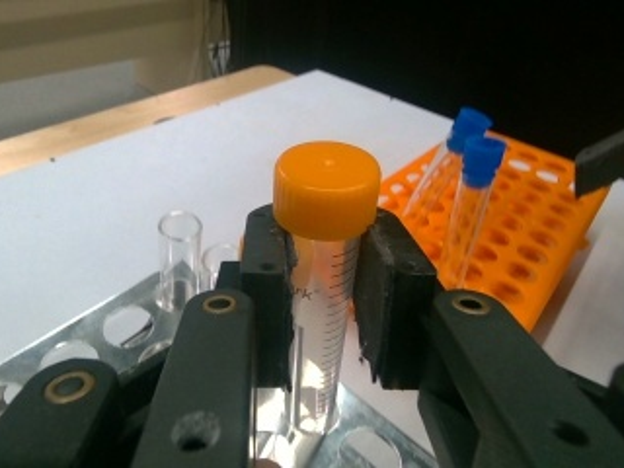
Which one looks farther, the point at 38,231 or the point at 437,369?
the point at 38,231

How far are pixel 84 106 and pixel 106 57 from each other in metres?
0.373

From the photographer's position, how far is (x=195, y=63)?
5.777ft

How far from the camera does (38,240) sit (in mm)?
277

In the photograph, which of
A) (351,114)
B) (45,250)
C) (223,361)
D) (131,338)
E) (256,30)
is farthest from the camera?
(256,30)

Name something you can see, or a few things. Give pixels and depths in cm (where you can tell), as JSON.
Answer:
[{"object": "orange-capped clear tube", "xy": [320, 264]}, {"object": "orange rack", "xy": [535, 234], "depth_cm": 28.5}]

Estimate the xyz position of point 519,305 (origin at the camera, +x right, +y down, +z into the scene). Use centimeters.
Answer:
(10.7, 3.7, 22.9)

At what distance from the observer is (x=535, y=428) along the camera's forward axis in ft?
0.172

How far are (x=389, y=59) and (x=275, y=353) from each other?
1.249 meters

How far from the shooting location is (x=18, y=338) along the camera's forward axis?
21.7 centimetres

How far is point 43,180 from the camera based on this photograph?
33.1 cm

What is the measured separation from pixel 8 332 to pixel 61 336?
0.361 feet

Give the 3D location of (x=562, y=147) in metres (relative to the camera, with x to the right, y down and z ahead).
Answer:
(0.556, -0.194, 0.992)

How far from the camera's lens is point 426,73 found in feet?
3.744

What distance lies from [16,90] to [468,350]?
193.5 cm

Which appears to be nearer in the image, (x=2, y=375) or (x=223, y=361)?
(x=223, y=361)

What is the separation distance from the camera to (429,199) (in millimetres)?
253

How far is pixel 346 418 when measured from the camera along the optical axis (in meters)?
0.139
